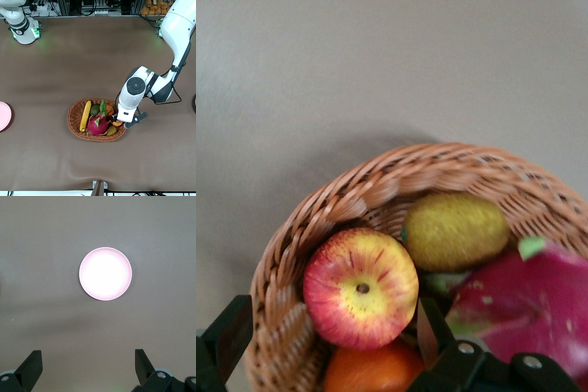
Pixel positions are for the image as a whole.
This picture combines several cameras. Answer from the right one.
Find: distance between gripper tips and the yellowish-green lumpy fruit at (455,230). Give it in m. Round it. 0.08 m
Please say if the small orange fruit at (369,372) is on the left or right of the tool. Right
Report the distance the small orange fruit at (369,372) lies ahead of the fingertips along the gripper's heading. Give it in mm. 18 mm
